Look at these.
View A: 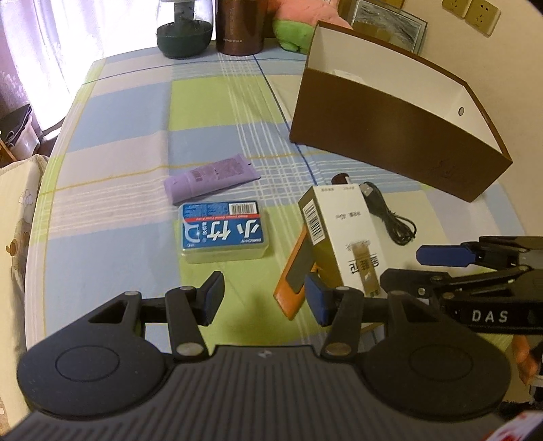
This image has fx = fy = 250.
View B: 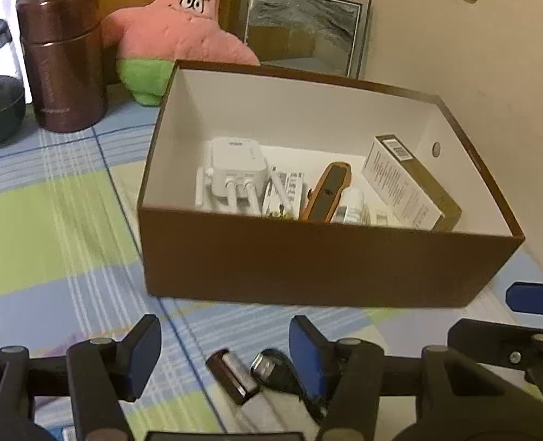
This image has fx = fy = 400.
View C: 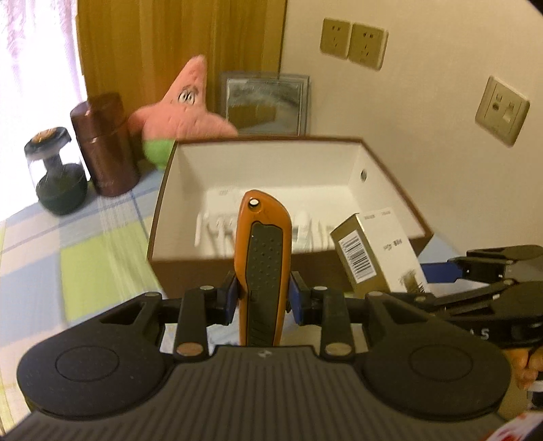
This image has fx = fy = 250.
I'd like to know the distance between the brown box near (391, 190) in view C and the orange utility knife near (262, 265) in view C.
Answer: around 0.323 m
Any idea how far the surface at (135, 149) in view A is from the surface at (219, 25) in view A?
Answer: around 0.335 m
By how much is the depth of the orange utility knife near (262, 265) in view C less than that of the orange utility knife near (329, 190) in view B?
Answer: 0.336 m
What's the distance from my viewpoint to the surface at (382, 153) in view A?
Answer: around 0.315 m
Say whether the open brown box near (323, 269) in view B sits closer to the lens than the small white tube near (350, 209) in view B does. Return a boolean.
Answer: true
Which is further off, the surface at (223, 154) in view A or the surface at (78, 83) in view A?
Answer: the surface at (78, 83) in view A
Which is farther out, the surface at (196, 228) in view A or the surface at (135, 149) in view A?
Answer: the surface at (135, 149) in view A
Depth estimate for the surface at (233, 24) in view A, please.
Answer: around 0.401 m
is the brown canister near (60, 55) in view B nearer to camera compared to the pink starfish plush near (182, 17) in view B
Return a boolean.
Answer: true
